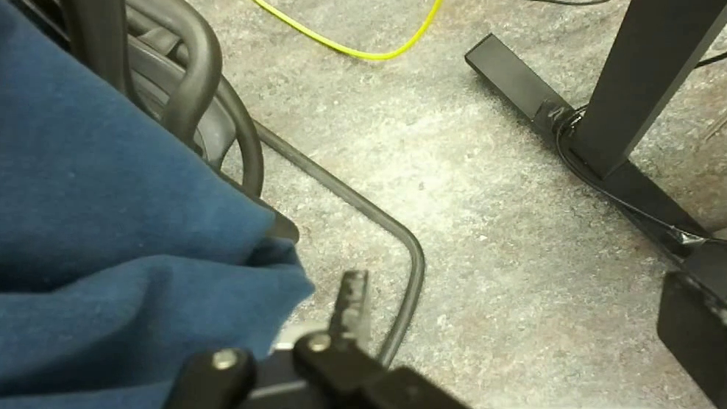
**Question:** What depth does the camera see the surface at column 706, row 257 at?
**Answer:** 30.5 in

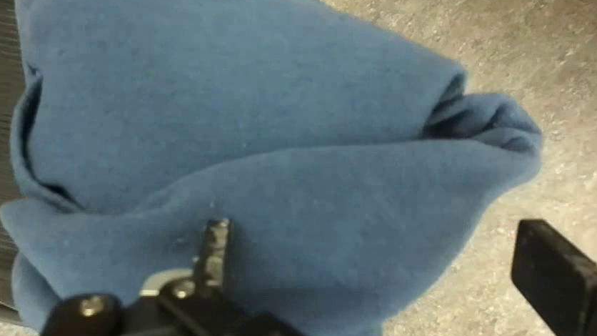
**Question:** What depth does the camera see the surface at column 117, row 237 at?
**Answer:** 6.2 in

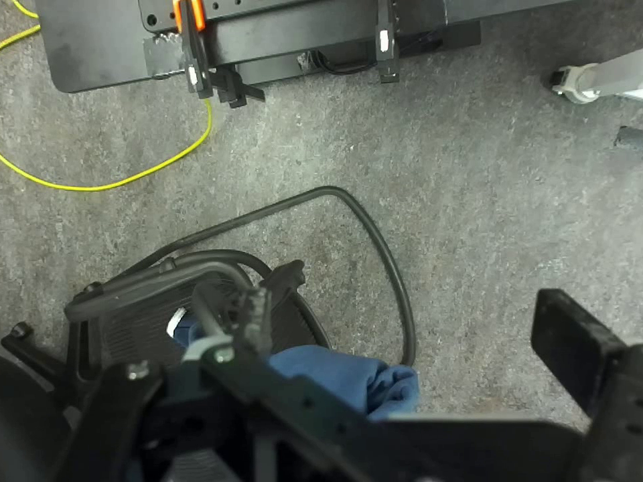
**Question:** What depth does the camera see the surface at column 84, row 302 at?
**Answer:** 32.6 in

